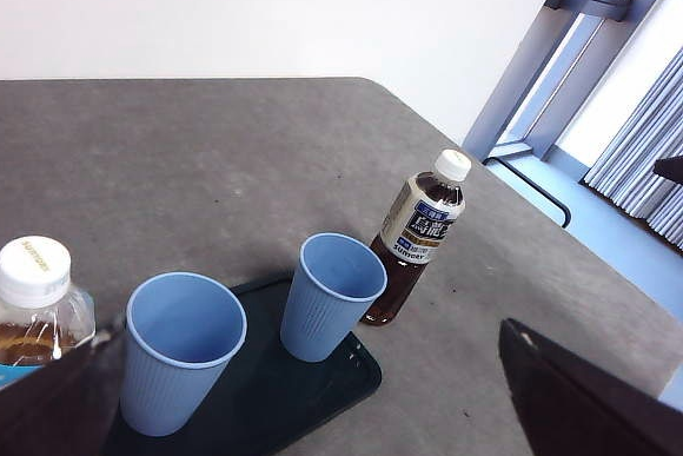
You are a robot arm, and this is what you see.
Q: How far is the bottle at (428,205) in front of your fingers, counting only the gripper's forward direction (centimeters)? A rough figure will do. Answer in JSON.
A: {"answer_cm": 37}
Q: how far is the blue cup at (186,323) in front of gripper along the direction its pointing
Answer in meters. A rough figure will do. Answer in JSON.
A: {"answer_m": 0.26}
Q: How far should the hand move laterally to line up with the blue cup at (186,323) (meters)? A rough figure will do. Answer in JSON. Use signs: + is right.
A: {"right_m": -0.10}
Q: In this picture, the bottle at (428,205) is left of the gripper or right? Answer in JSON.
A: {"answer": "right"}
